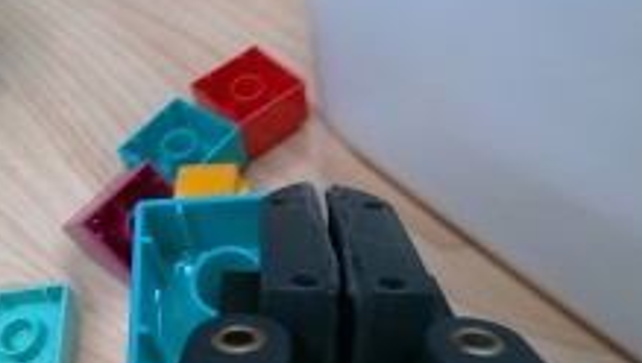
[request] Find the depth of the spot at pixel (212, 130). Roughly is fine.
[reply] About 23 cm
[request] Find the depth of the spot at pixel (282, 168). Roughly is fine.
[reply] About 24 cm
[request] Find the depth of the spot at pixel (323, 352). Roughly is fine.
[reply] About 8 cm
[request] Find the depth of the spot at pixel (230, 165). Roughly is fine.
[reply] About 20 cm
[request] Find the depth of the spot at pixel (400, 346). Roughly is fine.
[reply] About 8 cm
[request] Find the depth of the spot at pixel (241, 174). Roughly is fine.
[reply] About 24 cm
